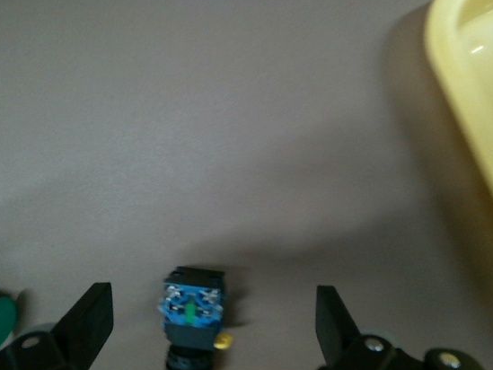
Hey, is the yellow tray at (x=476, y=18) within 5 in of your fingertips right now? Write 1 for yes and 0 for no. 0
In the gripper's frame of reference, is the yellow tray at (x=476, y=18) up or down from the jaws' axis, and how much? up by 5.6 in
